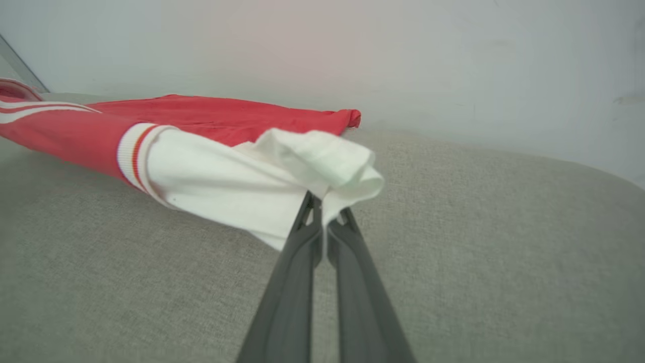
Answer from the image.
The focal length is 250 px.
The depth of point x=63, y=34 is 0.53 metres.
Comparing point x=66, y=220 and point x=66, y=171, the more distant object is point x=66, y=171.
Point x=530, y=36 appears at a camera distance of 0.32 metres.
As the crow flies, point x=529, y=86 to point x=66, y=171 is 0.61 metres.
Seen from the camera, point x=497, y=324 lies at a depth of 0.16 metres.
